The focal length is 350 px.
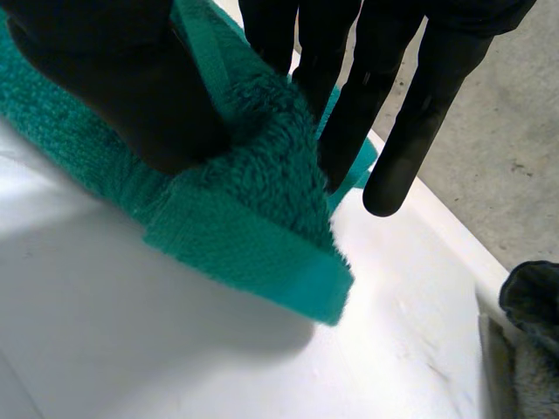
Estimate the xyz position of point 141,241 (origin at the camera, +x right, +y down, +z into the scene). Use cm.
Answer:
(-5.0, 1.3, 12.6)

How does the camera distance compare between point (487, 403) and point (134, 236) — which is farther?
point (487, 403)

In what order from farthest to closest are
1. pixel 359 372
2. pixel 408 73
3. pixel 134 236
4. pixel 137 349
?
pixel 408 73, pixel 359 372, pixel 134 236, pixel 137 349

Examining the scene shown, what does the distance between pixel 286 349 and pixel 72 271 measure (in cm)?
8.3

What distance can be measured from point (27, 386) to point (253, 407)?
0.211 ft

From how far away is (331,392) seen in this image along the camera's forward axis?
0.136 m

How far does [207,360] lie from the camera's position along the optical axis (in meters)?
0.112

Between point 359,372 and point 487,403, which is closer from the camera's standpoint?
point 359,372

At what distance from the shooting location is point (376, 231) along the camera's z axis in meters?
0.271

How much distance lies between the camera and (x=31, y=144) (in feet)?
0.407

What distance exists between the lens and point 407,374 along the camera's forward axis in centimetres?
17.4

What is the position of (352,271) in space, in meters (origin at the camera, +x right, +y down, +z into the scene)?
(0.046, 0.039, 0.207)

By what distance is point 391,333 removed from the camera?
0.190 metres

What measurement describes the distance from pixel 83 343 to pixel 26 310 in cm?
1.7

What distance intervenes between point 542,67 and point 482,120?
3.50 inches

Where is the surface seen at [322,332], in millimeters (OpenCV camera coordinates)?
(21, 57, 156)

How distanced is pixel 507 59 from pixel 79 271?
21.76 inches

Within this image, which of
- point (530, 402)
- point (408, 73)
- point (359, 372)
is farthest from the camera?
point (408, 73)

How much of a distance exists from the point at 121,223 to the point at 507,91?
527mm

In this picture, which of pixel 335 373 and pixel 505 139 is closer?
pixel 335 373

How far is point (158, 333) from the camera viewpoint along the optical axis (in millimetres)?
108

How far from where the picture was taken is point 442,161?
1.708 ft

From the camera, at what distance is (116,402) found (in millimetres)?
89
